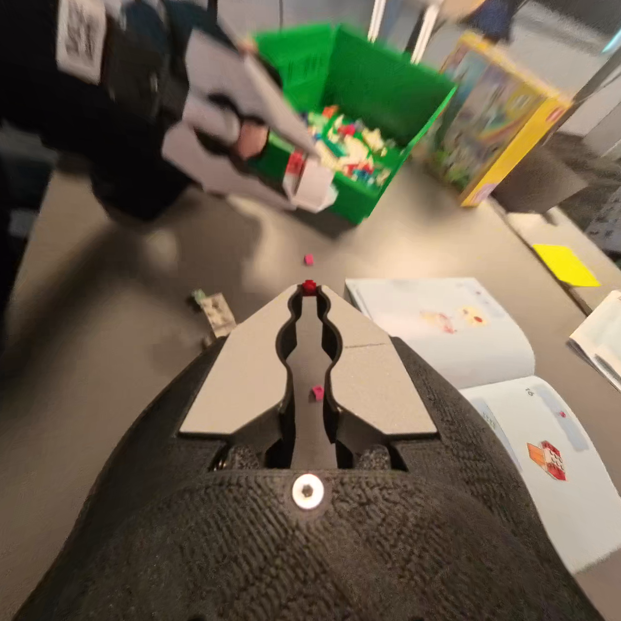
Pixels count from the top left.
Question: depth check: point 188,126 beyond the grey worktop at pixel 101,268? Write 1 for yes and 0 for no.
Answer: 0

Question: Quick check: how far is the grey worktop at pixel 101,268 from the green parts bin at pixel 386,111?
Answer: 19.0 inches

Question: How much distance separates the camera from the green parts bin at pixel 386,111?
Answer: 17.3 inches

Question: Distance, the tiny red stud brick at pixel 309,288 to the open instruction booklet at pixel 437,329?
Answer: 6.3 inches

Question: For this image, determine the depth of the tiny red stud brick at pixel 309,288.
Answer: 5.6 inches

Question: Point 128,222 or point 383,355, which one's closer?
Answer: point 383,355

